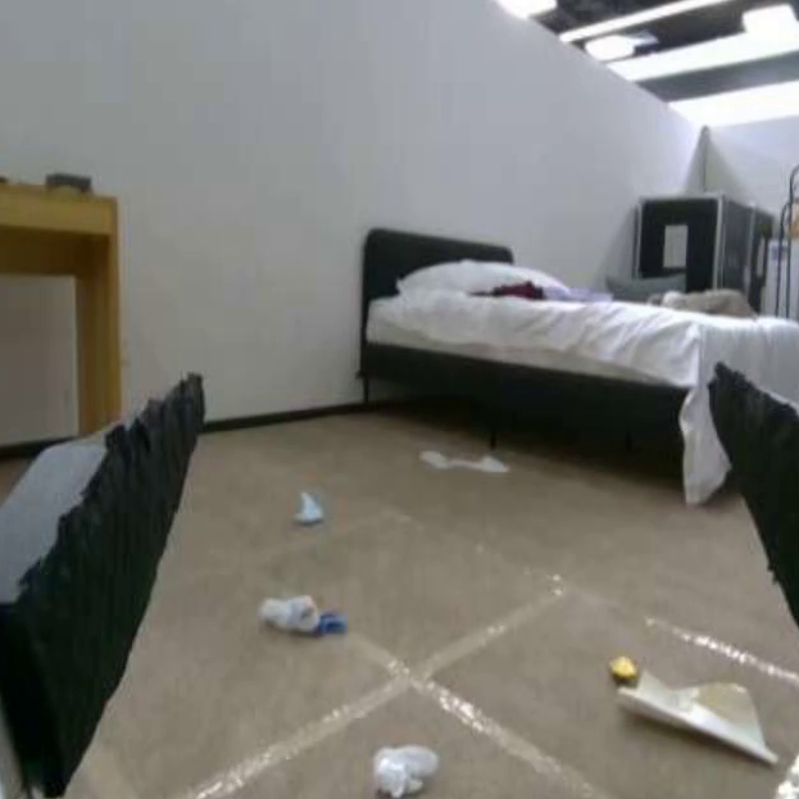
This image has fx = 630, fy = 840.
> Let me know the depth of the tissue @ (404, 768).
95.3 centimeters
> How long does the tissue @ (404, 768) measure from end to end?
10.6 centimeters
